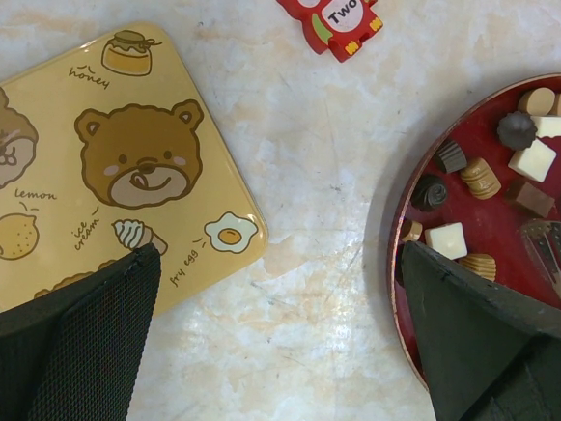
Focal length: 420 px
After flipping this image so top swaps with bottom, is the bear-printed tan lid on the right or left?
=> left
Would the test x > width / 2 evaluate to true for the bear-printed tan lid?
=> no
